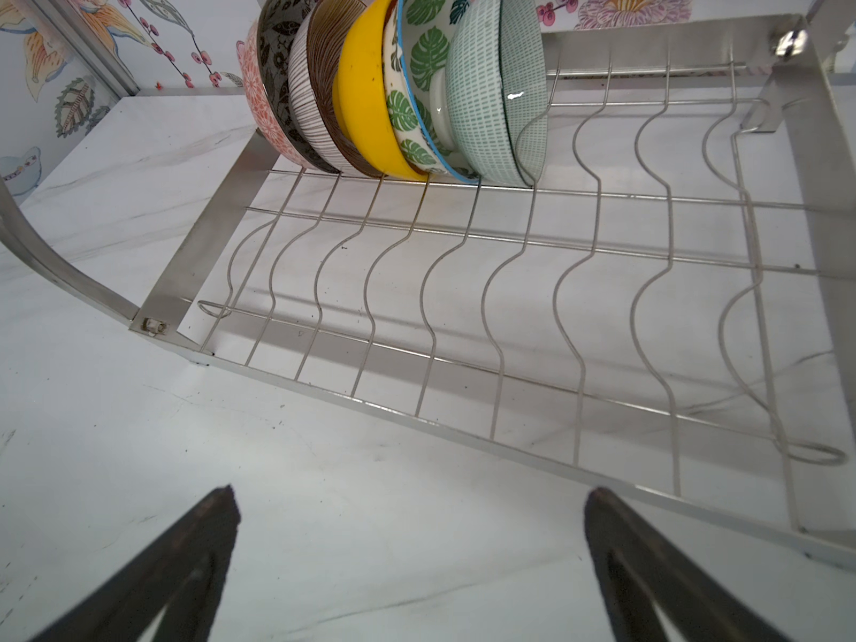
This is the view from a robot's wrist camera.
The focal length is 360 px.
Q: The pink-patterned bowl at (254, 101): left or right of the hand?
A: left
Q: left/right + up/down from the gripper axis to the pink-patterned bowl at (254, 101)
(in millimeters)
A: left: 106mm / up: 96mm
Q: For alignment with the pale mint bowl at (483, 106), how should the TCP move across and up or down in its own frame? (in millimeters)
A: right: 38mm / up: 92mm
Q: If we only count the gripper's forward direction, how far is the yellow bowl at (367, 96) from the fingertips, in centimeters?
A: approximately 18.1cm
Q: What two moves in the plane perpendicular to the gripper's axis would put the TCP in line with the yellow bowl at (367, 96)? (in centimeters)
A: left: 2.6cm / up: 9.8cm
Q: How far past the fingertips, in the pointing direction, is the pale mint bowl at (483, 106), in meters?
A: approximately 0.151m
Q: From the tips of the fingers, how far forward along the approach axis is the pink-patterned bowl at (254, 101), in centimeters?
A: approximately 21.2cm
